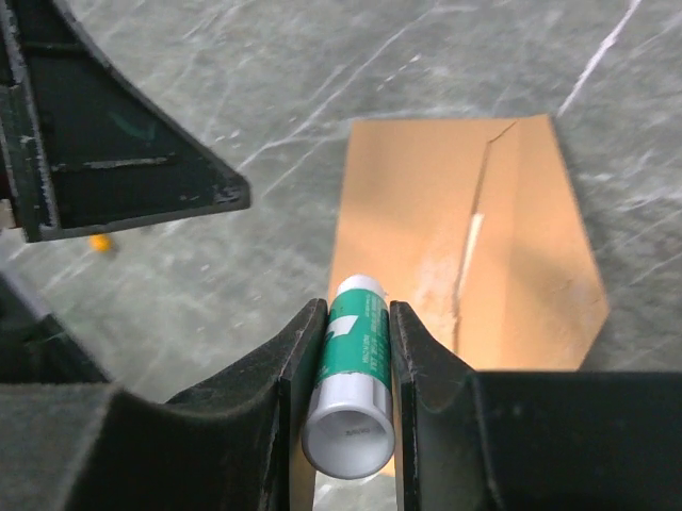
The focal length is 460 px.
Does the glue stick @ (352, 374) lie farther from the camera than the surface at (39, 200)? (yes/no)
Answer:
No
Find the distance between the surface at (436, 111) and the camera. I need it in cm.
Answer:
29.4 cm
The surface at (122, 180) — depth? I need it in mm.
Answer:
181 mm
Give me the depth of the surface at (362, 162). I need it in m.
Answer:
0.308 m
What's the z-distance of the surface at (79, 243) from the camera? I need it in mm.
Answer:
405 mm
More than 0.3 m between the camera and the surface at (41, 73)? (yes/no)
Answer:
No
